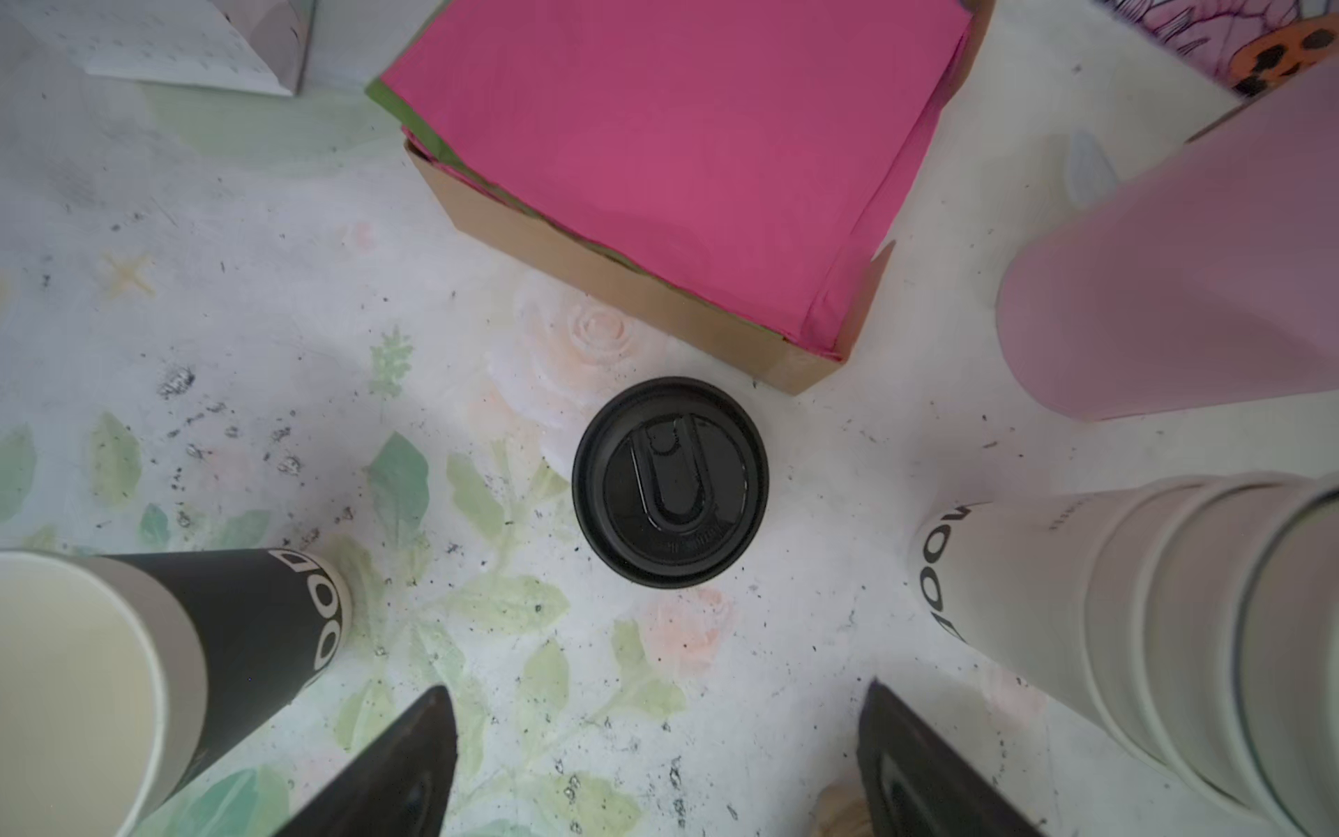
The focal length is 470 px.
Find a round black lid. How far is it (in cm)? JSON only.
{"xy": [671, 483], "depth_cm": 21.1}
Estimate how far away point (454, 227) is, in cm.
25.6
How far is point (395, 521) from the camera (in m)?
0.24
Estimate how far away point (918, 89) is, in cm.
22.7
